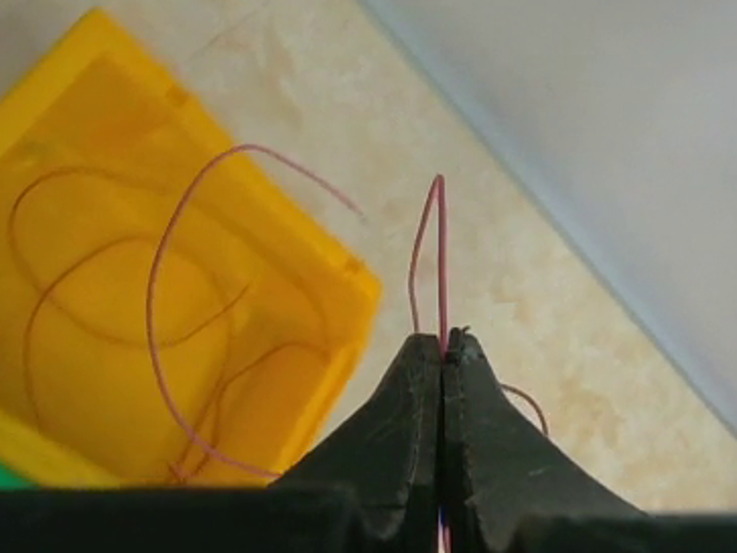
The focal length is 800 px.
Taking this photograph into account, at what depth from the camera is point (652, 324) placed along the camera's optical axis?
1.909 ft

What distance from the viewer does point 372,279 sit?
30.9cm

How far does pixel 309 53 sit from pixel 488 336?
190 millimetres

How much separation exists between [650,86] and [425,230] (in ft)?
0.47

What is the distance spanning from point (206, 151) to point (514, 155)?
0.27 metres

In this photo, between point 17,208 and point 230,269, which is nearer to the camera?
point 17,208

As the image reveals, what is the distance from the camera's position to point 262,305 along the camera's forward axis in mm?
342

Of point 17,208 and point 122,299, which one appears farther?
point 122,299

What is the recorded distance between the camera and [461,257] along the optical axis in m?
0.45

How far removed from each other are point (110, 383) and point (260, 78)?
0.15 metres

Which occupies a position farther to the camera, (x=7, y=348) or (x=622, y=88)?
(x=622, y=88)

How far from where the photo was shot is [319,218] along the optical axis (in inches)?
15.40

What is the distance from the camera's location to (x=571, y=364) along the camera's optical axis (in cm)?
51.6

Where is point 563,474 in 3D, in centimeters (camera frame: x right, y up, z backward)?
(2.0, -2.0, -8.1)

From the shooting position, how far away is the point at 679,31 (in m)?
0.36

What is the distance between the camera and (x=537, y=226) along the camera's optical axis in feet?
1.65

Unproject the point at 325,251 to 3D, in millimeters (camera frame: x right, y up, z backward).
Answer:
(-15, 9, -294)

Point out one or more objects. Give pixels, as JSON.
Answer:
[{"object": "reddish cable", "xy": [441, 263]}]
